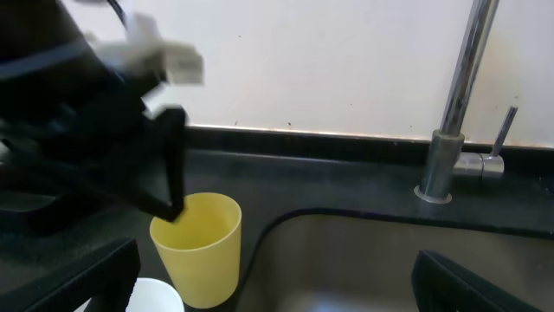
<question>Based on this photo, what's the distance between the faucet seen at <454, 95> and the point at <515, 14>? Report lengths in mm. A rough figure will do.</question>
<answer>171</answer>
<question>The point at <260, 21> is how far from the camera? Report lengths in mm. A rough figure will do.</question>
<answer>455</answer>
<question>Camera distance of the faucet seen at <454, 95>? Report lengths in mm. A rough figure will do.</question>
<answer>329</answer>
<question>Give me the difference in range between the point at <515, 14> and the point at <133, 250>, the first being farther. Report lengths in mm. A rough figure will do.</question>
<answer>284</answer>
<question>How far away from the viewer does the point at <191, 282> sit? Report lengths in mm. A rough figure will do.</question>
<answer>232</answer>
